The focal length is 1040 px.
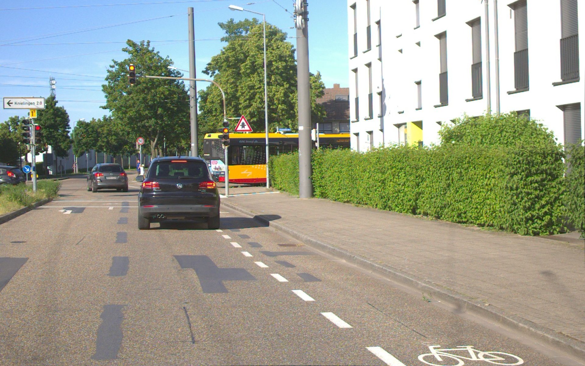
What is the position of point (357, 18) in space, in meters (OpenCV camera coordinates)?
(3.04, -7.22, 47.25)

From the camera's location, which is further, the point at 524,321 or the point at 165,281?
the point at 165,281

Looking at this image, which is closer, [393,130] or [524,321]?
[524,321]

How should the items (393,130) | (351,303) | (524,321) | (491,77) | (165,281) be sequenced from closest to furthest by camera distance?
1. (524,321)
2. (351,303)
3. (165,281)
4. (491,77)
5. (393,130)

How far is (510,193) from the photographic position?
1838 centimetres

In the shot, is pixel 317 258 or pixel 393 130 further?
pixel 393 130

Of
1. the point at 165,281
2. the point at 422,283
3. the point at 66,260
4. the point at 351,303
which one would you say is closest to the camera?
the point at 351,303

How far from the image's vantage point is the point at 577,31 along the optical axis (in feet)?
80.7

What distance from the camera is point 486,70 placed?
31.3 m

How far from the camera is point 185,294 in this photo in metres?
11.8

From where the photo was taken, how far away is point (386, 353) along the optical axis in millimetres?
8208

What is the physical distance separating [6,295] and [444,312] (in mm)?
4846

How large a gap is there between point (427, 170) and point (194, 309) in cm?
1354

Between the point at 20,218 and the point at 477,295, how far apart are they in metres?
18.0

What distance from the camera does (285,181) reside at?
48113 mm

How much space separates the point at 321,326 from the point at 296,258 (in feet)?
22.0

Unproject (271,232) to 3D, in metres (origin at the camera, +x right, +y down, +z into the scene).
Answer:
(-0.40, 1.11, 21.97)

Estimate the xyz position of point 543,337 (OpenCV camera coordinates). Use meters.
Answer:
(2.12, 1.31, 8.74)

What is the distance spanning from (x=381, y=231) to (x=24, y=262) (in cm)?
709

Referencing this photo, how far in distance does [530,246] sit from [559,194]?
203cm

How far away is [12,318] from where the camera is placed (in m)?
9.97

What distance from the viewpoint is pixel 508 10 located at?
1122 inches

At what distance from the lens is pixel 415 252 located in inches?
618
